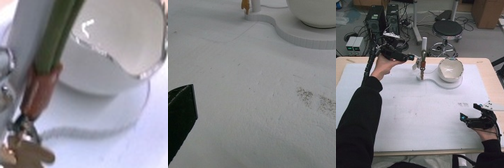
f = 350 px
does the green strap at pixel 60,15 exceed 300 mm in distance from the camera Nope.
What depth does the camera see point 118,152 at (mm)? 347 mm.
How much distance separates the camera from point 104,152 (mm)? 340 mm.
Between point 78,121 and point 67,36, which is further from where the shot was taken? Point 78,121.
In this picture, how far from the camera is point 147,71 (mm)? 328 mm.
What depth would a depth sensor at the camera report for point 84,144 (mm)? 338 mm.
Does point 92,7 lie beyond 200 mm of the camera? Yep.
